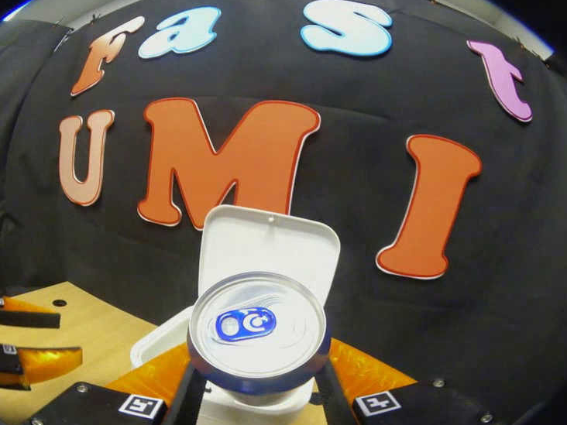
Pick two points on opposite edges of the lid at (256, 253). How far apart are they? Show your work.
True size ≈ 18.9 cm
Edges: (201, 249), (337, 259)
Size in the image = √((337 − 201)² + (259 − 249)²) = 136 px
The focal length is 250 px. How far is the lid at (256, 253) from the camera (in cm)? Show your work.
Depth = focal length × true size ÷ size in the image = 250 × 18.9 ÷ 136 = 34.7 cm
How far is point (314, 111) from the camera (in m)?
0.360
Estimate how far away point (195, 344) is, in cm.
9.5
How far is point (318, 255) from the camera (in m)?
0.307
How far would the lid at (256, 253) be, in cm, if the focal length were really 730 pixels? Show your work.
Depth = focal length × true size ÷ size in the image = 730 × 18.9 ÷ 136 = 101.4 cm
